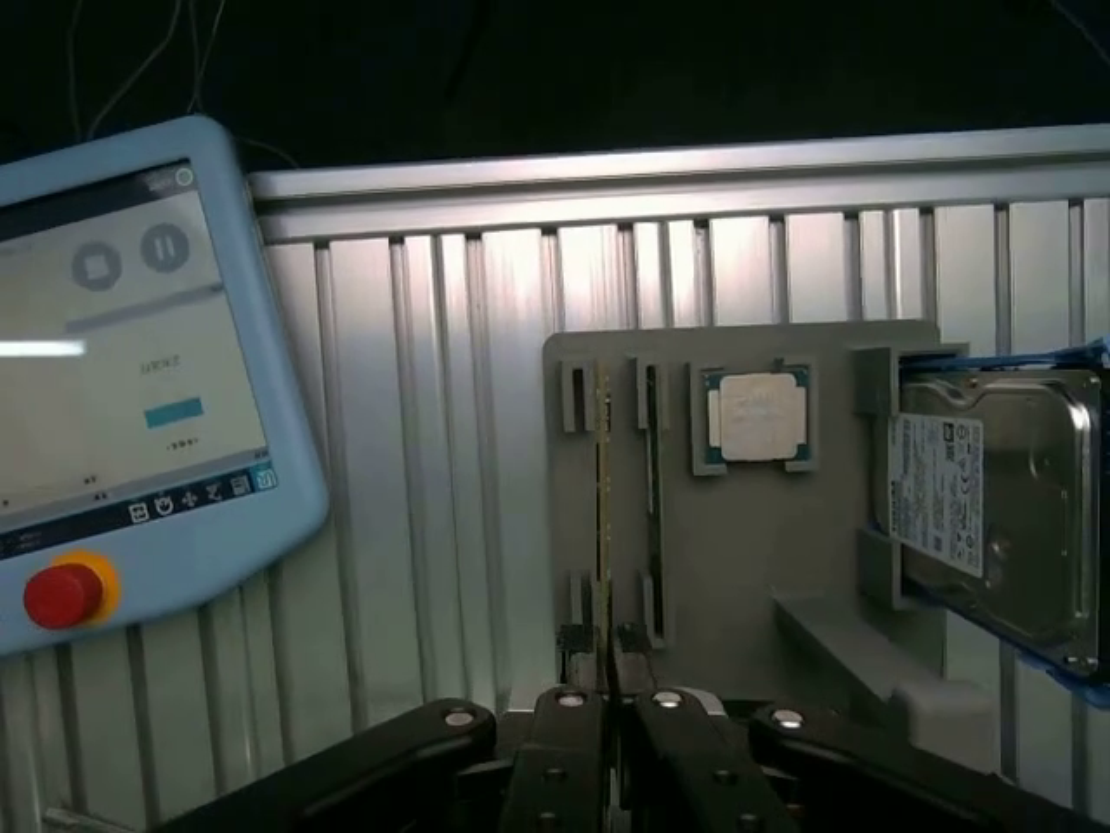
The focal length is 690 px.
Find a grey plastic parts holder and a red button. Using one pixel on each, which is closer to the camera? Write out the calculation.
Grey plastic parts holder: at (746, 556), depth ~ 36.0 cm
Red button: at (65, 596), depth ~ 30.6 cm
Compare the depths: 30.6 < 36.0
Closer to the camera: red button
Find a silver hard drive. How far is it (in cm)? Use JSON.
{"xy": [998, 502], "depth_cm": 25.4}
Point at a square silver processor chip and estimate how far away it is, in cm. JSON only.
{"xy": [758, 417], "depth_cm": 34.3}
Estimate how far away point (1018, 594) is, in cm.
24.4
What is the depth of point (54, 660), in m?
0.368
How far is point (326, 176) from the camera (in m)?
0.352
